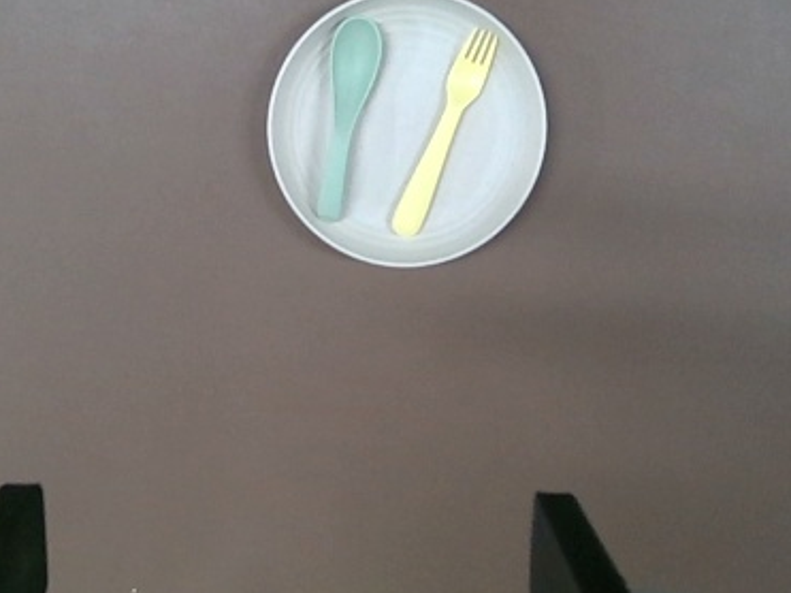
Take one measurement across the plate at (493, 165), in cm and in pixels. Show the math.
Physical span ≈ 20.4 cm
Edges: (267, 126), (546, 126)
Apparent span = 546 − 267 = 279 px
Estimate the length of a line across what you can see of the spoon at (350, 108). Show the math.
Physical span ≈ 14.9 cm
Edges: (341, 219), (359, 17)
Apparent span = √((359 − 341)² + (219 − 17)²) = 203 px
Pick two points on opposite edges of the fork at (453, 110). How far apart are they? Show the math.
Physical span ≈ 16.0 cm
Edges: (405, 235), (485, 30)
Apparent span = √((485 − 405)² + (235 − 30)²) = 220 px
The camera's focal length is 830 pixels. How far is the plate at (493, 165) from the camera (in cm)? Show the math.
Distance from the camera = focal length × physical span ÷ apparent span = 830 × 20.4 ÷ 279 = 60.7 cm
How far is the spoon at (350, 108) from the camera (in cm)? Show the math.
Distance from the camera = focal length × physical span ÷ apparent span = 830 × 14.9 ÷ 203 = 60.9 cm
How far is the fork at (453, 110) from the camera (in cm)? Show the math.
Distance from the camera = focal length × physical span ÷ apparent span = 830 × 16.0 ÷ 220 = 60.4 cm
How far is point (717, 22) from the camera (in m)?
0.592
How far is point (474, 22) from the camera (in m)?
0.595
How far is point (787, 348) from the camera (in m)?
0.630
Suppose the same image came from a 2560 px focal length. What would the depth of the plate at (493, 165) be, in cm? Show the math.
Distance from the camera = focal length × physical span ÷ apparent span = 2560 × 20.4 ÷ 279 = 187.2 cm
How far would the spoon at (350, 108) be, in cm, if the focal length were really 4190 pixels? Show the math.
Distance from the camera = focal length × physical span ÷ apparent span = 4190 × 14.9 ÷ 203 = 307.5 cm
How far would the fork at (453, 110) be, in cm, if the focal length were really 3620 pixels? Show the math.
Distance from the camera = focal length × physical span ÷ apparent span = 3620 × 16.0 ÷ 220 = 263.3 cm
